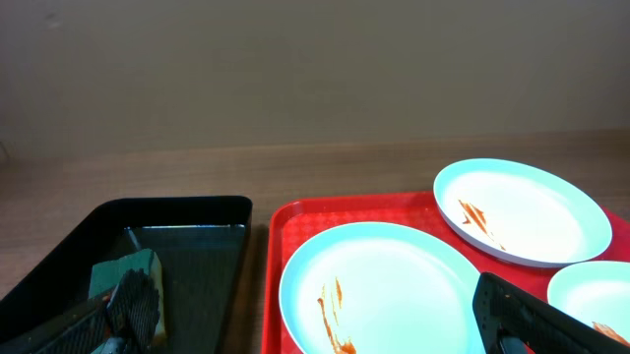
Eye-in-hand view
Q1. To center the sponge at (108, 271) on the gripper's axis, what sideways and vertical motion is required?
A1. 7.5 inches to the left; 5.3 inches down.

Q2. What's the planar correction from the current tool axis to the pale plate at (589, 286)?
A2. 9.9 inches to the right; 5.7 inches down.

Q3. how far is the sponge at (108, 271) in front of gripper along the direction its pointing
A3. Approximately 6.0 inches.

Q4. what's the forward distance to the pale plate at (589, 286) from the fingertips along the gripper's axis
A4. Approximately 5.8 inches.

